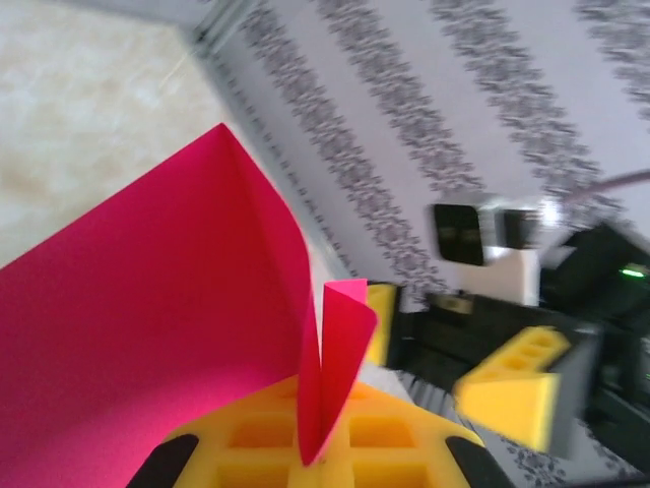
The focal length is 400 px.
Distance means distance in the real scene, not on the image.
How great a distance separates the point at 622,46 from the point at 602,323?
1.364ft

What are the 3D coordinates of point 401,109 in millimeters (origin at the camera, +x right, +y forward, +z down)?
(127, 611, -211)

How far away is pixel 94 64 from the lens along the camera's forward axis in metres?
0.448

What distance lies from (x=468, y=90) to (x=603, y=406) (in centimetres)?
45.0

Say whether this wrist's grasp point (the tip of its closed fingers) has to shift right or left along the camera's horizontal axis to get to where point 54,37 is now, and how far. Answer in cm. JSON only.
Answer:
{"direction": "left", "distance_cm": 28.3}

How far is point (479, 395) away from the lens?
15.5cm

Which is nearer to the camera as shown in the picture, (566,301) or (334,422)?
(334,422)

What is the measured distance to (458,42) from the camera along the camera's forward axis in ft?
1.806

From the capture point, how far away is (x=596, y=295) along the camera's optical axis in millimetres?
253

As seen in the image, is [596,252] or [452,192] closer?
[596,252]

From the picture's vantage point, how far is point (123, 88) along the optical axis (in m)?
0.464

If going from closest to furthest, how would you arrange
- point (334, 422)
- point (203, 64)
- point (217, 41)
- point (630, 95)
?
point (334, 422) < point (630, 95) < point (203, 64) < point (217, 41)

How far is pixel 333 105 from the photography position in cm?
65.3

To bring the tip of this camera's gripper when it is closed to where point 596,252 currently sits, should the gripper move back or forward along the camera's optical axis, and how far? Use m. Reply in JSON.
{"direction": "forward", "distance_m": 0.155}

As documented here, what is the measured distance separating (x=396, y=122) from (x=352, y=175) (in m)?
0.111

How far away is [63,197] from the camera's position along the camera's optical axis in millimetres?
351

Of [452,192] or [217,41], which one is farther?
[217,41]

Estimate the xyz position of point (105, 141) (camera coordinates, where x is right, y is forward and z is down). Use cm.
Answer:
(-22.2, 41.2, -11.0)

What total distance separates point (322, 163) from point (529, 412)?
0.582 m

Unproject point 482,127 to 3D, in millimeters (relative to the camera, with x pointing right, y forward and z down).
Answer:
(236, 570, -172)

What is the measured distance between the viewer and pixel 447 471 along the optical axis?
5.5 cm

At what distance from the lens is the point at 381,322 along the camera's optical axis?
0.275m

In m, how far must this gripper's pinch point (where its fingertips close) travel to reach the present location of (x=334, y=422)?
0.028

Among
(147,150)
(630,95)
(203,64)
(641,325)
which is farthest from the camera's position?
(203,64)

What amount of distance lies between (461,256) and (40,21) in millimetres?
485

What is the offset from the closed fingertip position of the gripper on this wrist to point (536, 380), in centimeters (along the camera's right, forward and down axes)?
(8.2, 5.7, 1.6)

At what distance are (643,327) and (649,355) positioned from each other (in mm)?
20
